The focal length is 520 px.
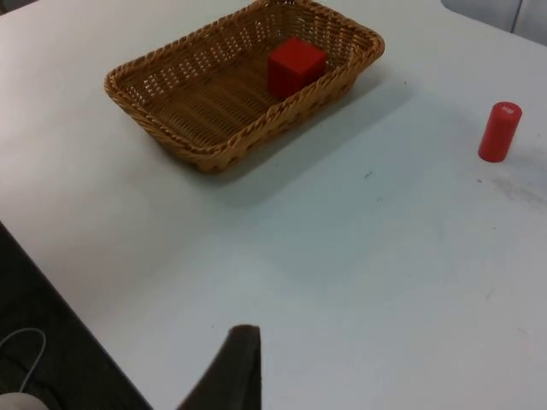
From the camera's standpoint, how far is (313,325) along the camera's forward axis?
442mm

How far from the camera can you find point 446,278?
46.7 cm

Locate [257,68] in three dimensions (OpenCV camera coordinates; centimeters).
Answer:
(-1.9, -19.5, 67.4)

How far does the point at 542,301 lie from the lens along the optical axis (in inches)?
17.61

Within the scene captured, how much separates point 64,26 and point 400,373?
70.2cm

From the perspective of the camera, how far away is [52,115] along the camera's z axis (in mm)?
651

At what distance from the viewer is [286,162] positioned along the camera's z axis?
57.8 cm

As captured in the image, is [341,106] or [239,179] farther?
[341,106]

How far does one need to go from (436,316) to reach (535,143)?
262 millimetres

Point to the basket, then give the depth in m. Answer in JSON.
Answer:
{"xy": [197, 154], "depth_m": 0.506}

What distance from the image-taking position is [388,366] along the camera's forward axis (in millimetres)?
414

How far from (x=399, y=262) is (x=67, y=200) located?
347mm

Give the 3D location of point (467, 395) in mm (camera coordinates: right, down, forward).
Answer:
(147, 133, 397)

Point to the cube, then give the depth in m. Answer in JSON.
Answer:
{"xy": [295, 65], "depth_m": 0.585}

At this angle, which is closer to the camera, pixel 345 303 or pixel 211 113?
pixel 345 303

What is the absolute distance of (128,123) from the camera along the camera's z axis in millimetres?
635

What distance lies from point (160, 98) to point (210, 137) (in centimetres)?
9.2

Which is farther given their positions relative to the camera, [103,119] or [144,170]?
[103,119]

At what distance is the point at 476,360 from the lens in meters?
0.415

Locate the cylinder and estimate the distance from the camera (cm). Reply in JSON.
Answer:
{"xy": [500, 131], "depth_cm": 53.1}
